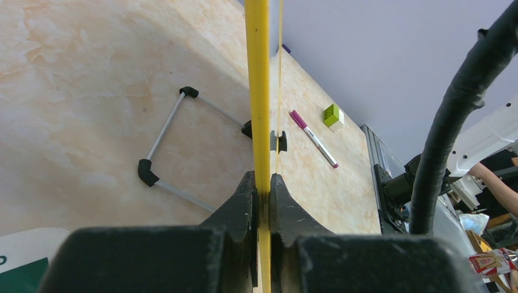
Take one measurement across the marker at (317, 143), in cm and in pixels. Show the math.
Physical span: about 14.1 cm
Endpoints: (292, 112), (336, 167)
Span in pixels = sqrt((336 - 292)^2 + (167 - 112)^2) = 70 px
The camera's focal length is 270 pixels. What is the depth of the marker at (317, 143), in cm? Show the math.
Distance = focal length * physical span / span in pixels = 270 * 14.1 / 70 = 54.4 cm
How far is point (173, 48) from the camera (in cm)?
37.8
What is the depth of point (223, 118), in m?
0.364
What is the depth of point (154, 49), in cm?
34.7
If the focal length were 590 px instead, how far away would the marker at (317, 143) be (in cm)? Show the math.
Distance = focal length * physical span / span in pixels = 590 * 14.1 / 70 = 118.8 cm
